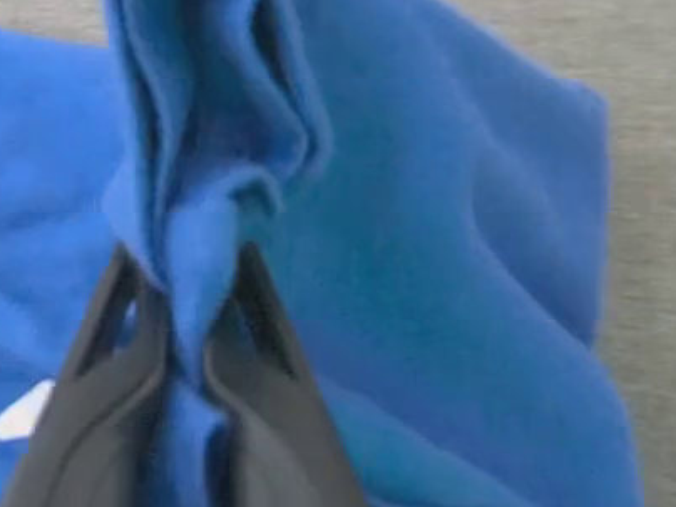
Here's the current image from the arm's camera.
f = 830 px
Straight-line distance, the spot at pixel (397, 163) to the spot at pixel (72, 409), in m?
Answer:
0.061
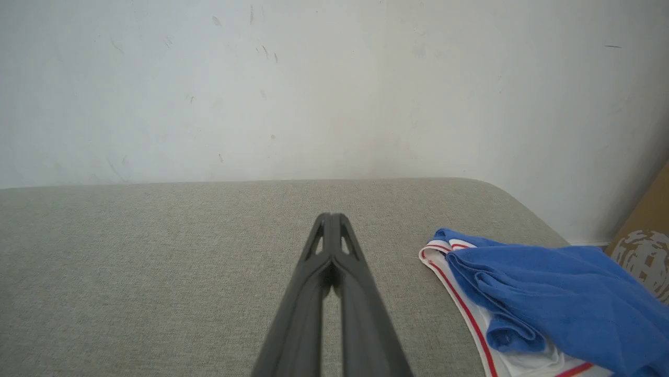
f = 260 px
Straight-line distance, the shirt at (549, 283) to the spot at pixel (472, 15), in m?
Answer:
0.455
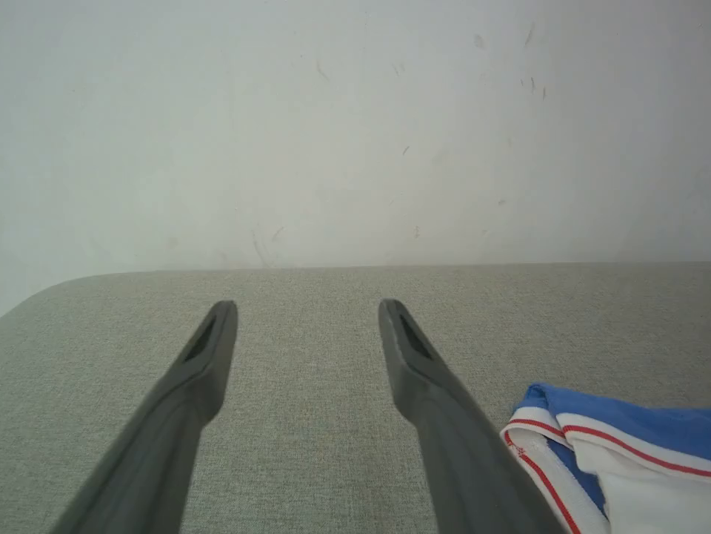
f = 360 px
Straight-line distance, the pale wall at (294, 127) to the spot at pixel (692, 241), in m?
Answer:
0.664
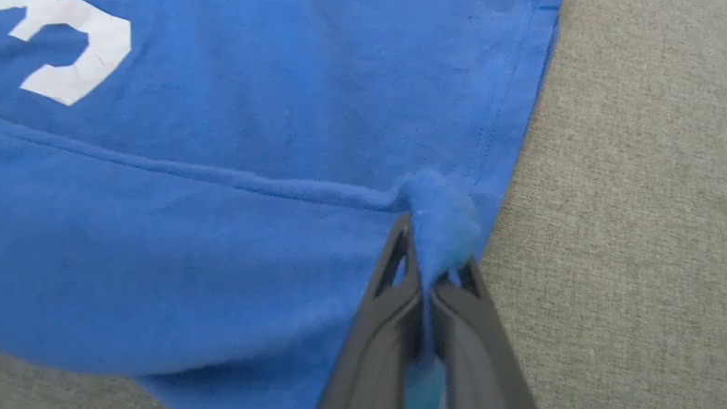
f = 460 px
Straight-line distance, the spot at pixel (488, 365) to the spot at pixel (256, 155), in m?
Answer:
0.133
